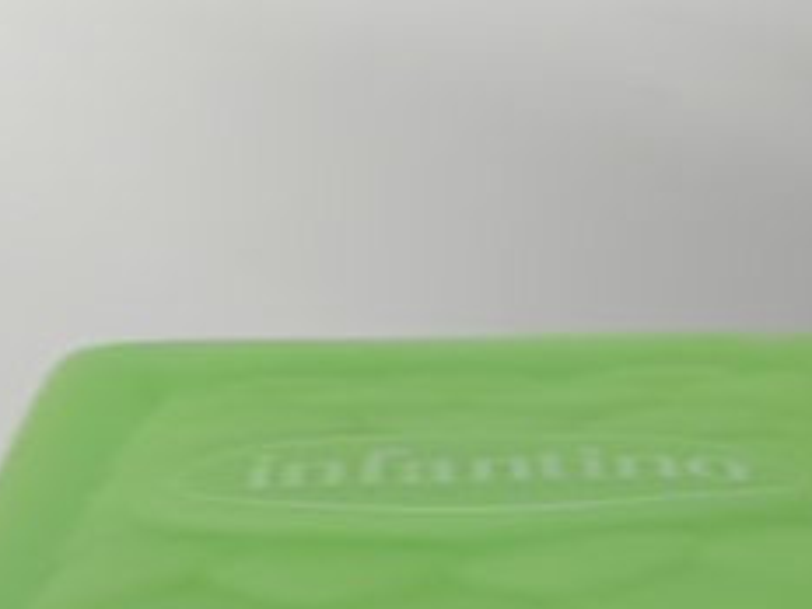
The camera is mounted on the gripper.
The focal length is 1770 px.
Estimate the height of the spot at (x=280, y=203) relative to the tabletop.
0.0 centimeters

